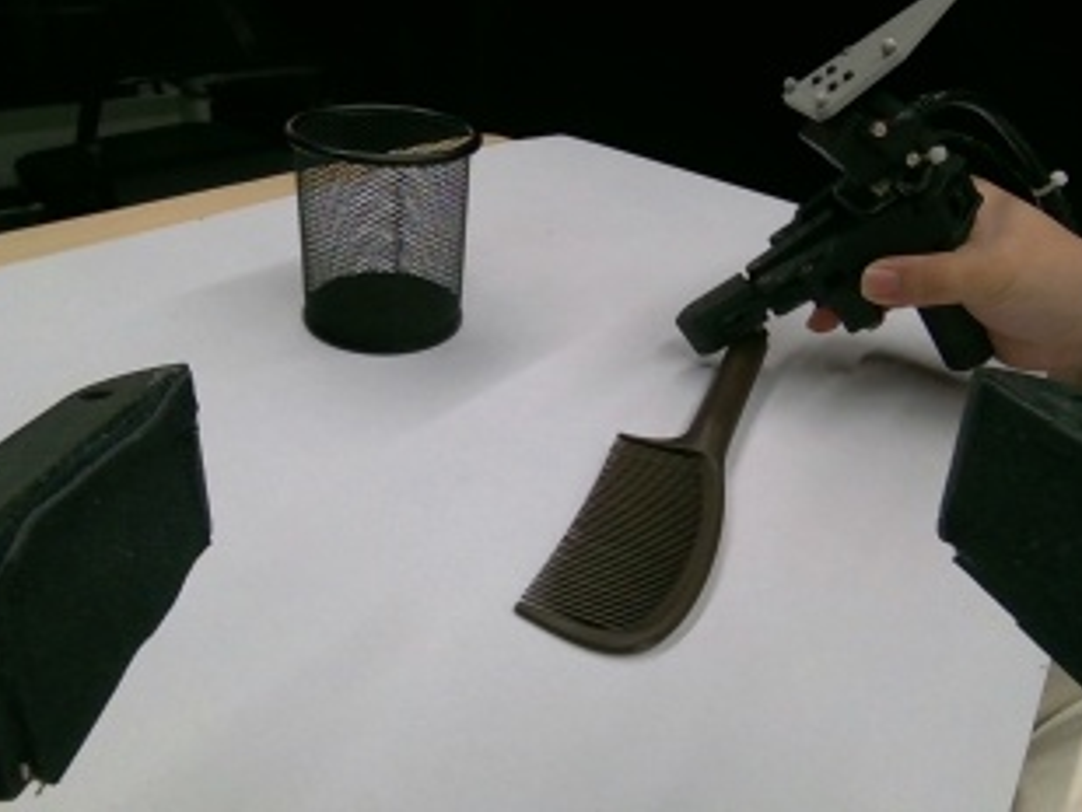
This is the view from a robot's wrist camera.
Horizontal move in the image needed to bring the dark comb to the cup: left.
The way the dark comb must go, vertically in the frame, to land at the cup is up.
